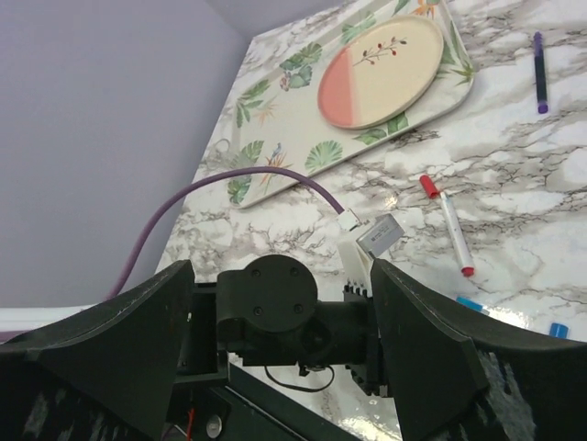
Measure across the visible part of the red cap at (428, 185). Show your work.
Physical size ≈ 3.2 cm
Edges: (422, 175), (435, 196)
Size in the image = √((435 − 422)² + (196 − 175)²) = 25 px
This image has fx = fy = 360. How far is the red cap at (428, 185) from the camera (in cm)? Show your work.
Distance from the camera = focal length × physical size / size in the image = 360 × 3.2 / 25 = 46.1 cm
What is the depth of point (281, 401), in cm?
46.8
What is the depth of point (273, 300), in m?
0.243
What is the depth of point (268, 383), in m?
0.492
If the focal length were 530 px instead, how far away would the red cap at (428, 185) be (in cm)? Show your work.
Distance from the camera = focal length × physical size / size in the image = 530 × 3.2 / 25 = 67.8 cm
